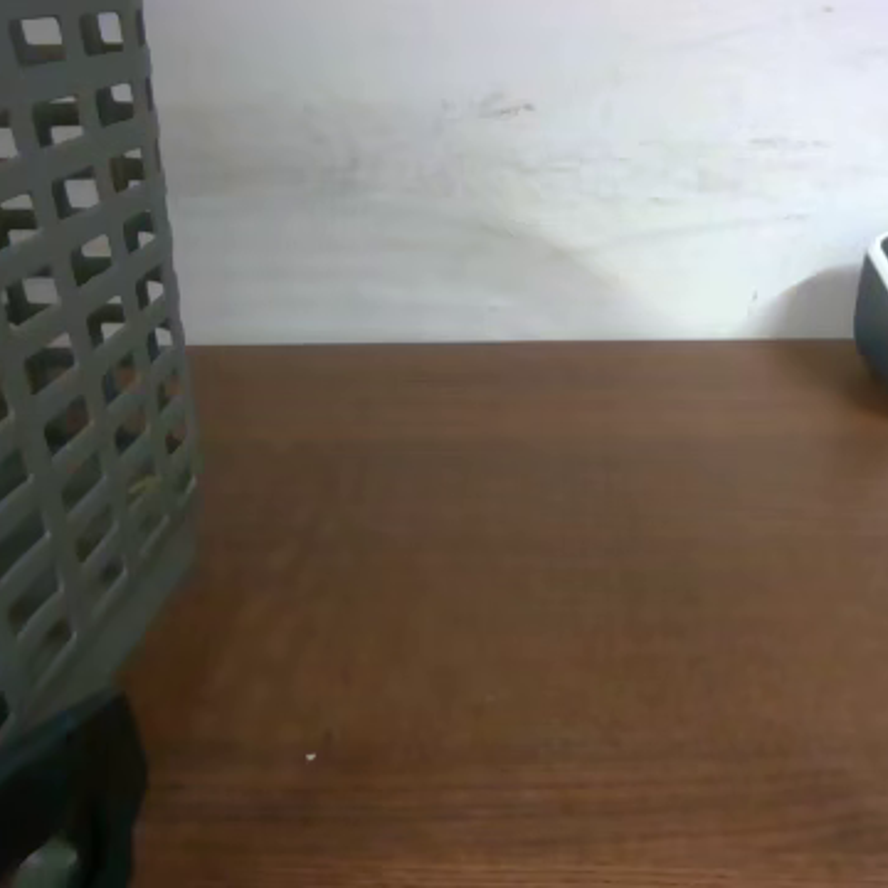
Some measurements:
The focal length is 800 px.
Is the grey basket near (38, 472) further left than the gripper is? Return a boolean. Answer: True
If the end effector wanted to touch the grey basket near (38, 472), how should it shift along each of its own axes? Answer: Left by 159 millimeters, down by 46 millimeters, forward by 151 millimeters
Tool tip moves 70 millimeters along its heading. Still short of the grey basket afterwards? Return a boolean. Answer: True
